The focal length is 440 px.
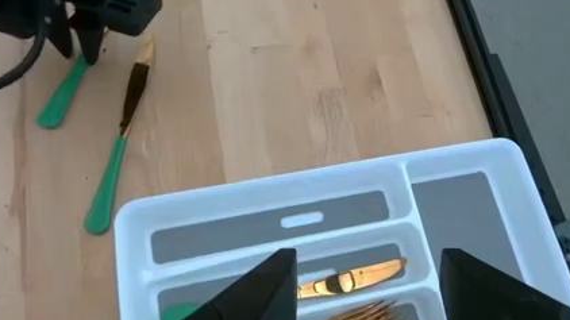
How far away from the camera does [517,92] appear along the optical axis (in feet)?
4.97

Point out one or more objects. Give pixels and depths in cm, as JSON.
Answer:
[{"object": "knife", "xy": [353, 274], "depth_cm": 40.3}, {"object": "white tray", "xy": [461, 177], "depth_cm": 45.0}]

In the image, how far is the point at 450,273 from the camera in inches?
3.72

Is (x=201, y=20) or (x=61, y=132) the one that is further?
(x=201, y=20)

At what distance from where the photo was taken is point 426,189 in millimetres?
445

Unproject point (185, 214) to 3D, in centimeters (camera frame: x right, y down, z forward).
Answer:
(-9.0, 5.0, 41.2)

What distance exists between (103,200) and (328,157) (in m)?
0.23

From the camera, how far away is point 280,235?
1.388 feet

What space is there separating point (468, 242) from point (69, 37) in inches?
17.96

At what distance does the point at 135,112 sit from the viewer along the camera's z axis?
1.563ft

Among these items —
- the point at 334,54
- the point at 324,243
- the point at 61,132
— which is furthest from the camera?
the point at 334,54

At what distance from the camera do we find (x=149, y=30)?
20.35 inches

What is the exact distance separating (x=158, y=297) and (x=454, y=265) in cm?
35.5

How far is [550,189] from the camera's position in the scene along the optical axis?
0.76 meters

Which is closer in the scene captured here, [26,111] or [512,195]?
[512,195]

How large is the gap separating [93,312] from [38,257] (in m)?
0.07

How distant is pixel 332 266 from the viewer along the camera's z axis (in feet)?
1.36

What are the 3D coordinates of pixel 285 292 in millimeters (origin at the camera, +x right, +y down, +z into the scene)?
(0, 27, 88)
